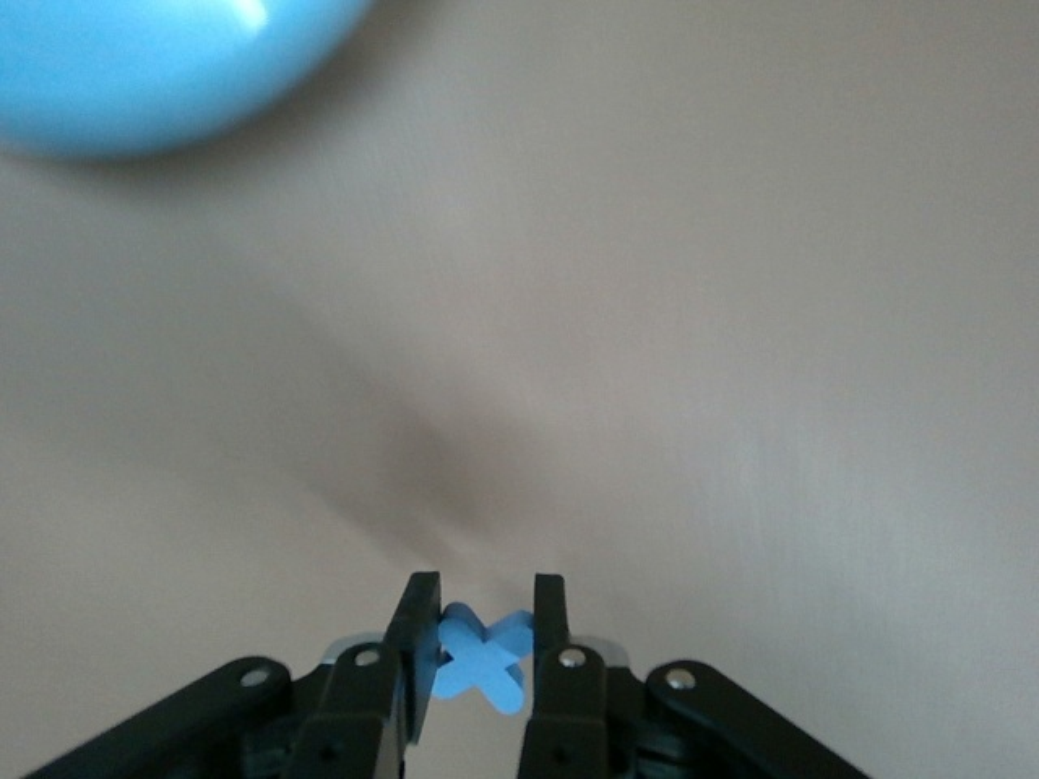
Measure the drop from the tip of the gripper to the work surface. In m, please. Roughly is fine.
0.04 m.
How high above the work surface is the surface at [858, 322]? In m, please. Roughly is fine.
0.00 m.
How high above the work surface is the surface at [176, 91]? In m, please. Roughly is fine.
0.02 m.
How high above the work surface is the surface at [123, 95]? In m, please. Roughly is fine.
0.02 m.
